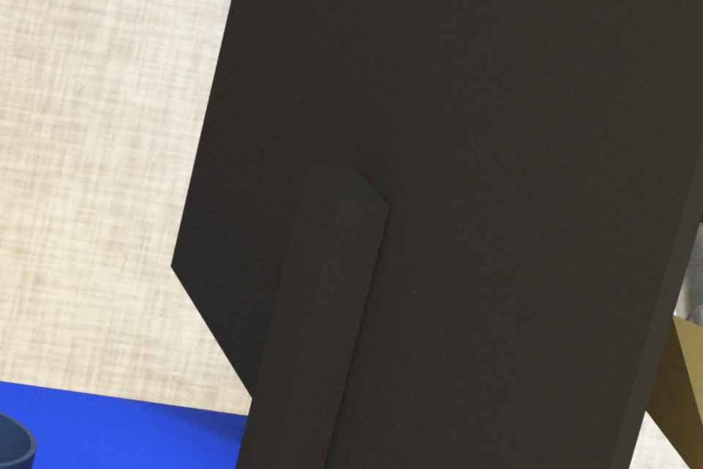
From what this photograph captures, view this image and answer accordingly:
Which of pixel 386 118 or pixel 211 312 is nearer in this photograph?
pixel 386 118

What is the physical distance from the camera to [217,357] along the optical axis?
195.9cm

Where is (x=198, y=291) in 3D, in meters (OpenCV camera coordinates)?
(-0.089, 0.033, 1.467)

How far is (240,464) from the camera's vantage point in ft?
4.148

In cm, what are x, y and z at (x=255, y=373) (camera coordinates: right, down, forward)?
(-5.1, 7.4, 134.7)

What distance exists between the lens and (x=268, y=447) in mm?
1227

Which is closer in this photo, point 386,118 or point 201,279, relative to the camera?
point 386,118

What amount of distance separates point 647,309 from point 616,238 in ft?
0.137

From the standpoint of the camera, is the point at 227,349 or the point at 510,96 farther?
the point at 227,349

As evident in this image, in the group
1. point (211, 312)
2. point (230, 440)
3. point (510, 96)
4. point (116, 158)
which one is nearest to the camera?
point (510, 96)

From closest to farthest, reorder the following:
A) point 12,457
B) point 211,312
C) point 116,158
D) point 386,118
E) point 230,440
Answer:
point 386,118 < point 12,457 < point 211,312 < point 230,440 < point 116,158

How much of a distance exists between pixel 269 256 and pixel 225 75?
164 millimetres

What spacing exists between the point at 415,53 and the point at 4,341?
0.806 metres

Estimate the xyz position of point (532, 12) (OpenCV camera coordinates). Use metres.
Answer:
(0.076, -0.093, 1.061)

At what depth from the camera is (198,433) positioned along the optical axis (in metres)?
1.625

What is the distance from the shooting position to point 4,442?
4.335 ft

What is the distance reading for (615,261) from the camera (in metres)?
0.955

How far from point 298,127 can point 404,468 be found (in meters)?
0.266

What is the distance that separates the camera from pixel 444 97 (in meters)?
1.142

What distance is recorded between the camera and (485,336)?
106.2 cm

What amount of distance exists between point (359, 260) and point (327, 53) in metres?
0.156

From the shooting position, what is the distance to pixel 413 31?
1.191 meters

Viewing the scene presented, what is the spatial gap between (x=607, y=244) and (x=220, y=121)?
1.771 ft
